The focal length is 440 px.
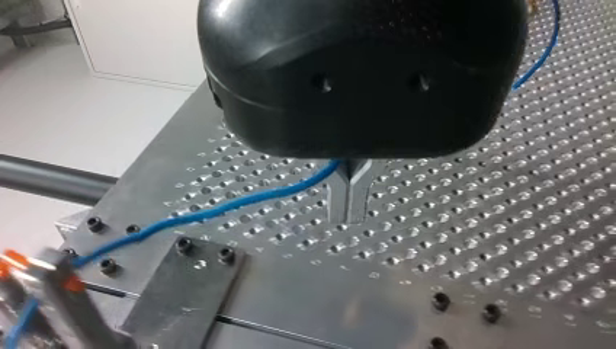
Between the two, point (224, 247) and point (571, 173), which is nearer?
point (224, 247)

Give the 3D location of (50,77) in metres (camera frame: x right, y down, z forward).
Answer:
(-1.037, -0.435, 1.747)

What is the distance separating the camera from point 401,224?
0.326 meters

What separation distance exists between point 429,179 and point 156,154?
0.230 metres

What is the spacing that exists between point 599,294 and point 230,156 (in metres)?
0.289

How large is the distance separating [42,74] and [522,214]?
6.385ft

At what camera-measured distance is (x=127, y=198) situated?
34.0 centimetres

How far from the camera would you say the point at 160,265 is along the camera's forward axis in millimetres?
292

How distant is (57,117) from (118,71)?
28.6 cm

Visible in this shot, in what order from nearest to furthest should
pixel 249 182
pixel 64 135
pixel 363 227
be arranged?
pixel 363 227 < pixel 249 182 < pixel 64 135

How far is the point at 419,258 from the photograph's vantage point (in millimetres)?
304

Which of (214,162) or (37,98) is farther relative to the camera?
(37,98)

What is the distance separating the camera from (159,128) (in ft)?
5.028

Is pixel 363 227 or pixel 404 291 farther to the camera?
pixel 363 227

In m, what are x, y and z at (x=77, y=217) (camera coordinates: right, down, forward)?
(-0.183, 0.023, 0.345)

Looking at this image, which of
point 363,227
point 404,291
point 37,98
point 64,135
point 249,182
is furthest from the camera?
point 37,98

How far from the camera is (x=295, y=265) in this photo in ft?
0.975

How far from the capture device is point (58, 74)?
176.5 centimetres

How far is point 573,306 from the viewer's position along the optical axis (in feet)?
0.914

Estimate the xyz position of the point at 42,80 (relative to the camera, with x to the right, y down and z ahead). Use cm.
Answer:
(-105.9, -42.1, 173.6)

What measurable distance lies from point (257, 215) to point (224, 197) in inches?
1.32

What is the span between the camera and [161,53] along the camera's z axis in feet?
5.244

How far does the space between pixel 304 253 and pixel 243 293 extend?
5.0 centimetres
